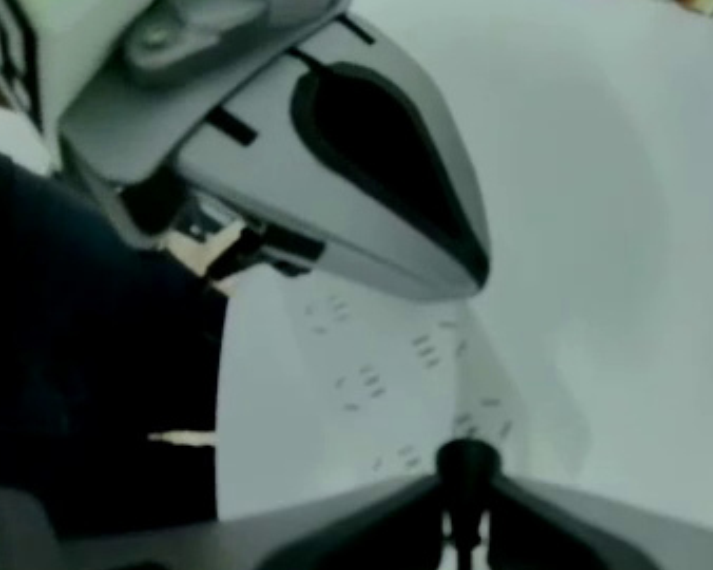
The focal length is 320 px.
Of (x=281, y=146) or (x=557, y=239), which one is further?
(x=557, y=239)

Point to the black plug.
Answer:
[469, 480]

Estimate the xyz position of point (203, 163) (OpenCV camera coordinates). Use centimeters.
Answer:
(-4.2, -3.2, 8.7)

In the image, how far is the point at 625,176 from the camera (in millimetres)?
166

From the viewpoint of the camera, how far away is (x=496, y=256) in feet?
0.584

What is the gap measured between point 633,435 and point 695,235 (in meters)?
0.144

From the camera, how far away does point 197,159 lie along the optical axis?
86 millimetres

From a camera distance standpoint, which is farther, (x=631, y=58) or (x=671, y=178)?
(x=631, y=58)

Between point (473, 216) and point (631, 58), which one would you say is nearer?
point (473, 216)

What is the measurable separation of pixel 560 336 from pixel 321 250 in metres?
0.135

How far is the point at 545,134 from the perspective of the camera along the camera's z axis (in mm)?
200

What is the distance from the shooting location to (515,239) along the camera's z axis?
17.8cm

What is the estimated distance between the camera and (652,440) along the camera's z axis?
0.107 meters

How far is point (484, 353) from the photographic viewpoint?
6.32 inches

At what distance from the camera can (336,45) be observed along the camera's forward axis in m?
0.106

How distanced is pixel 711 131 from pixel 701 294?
17.1 cm

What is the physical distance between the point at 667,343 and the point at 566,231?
94mm

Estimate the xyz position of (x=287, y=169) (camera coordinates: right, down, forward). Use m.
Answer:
(-0.020, -0.033, 0.094)
